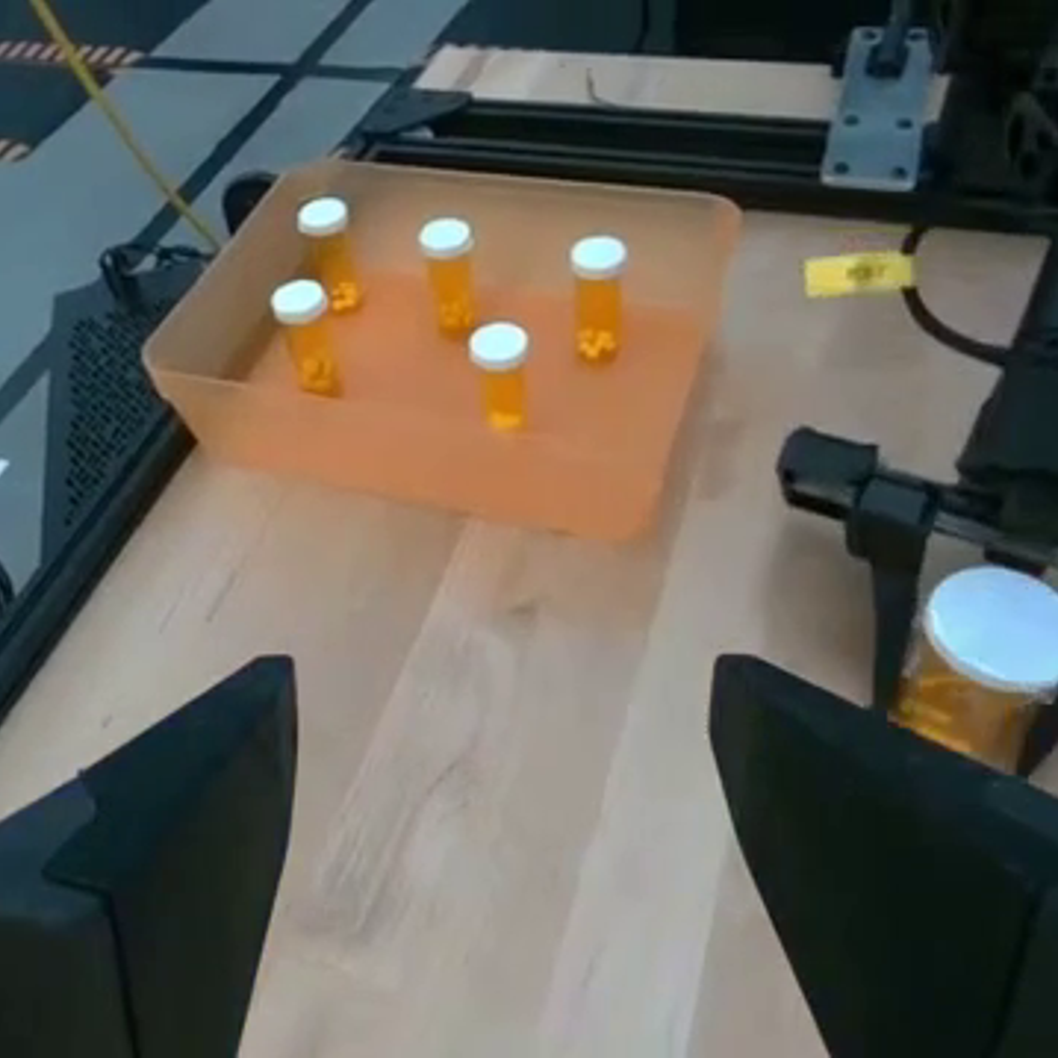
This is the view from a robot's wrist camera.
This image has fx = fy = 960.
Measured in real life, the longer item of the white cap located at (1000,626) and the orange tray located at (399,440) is the orange tray.
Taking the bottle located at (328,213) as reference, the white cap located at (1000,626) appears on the right side in the photo.
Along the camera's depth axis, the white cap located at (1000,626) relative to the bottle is closer.
